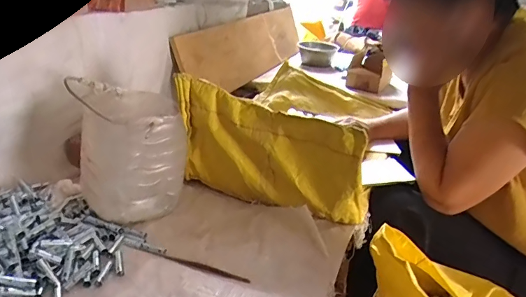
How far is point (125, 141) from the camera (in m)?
0.563
